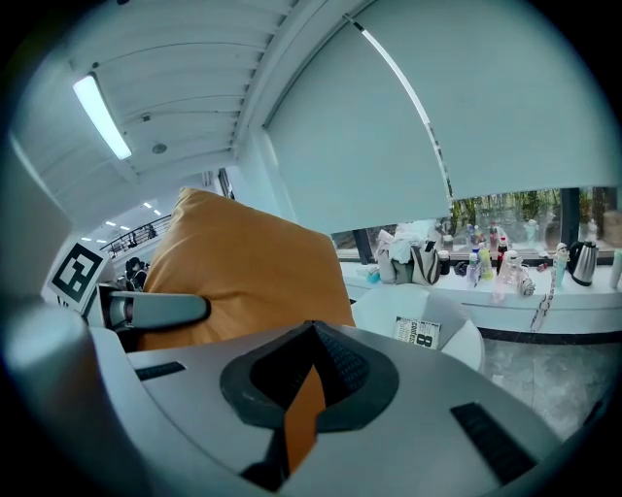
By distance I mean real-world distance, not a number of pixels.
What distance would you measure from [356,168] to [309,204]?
0.749m

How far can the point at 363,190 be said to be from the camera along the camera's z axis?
1129 millimetres

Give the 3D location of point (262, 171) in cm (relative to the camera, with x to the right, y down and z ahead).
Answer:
(-72.0, -108.6, 186.2)

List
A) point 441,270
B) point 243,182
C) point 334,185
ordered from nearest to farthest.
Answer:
1. point 441,270
2. point 334,185
3. point 243,182

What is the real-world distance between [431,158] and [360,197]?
0.613 meters

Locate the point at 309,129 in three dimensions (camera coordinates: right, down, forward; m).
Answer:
(-0.048, -1.210, 1.252)

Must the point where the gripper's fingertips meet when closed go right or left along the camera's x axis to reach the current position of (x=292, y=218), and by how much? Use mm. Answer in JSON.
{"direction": "left", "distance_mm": 306}

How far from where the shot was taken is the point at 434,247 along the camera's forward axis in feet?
2.367

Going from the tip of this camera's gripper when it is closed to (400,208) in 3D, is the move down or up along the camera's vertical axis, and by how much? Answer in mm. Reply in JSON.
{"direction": "up", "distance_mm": 347}

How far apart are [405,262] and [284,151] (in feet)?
6.078

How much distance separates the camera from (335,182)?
1.302 m

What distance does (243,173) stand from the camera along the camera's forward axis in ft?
7.990

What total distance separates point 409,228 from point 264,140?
218.3 cm

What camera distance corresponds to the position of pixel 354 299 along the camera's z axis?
1.450 metres

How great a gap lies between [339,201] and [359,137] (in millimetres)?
589

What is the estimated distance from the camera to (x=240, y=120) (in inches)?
64.72

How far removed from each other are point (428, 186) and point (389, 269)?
2.037 feet

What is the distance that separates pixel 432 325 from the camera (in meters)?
0.556

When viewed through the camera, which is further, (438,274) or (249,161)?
(249,161)

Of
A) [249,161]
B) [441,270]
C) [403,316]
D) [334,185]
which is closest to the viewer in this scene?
[403,316]

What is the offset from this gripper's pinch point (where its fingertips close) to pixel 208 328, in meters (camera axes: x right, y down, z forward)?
(-0.102, 0.029, 0.014)

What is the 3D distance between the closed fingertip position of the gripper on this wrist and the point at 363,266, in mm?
1307

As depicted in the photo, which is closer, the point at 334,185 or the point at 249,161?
the point at 334,185

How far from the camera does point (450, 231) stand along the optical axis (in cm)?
103.0

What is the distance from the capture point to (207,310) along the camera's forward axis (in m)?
0.129

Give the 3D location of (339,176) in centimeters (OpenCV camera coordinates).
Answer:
(23.0, -65.8, 124.4)

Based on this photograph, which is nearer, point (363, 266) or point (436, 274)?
point (436, 274)
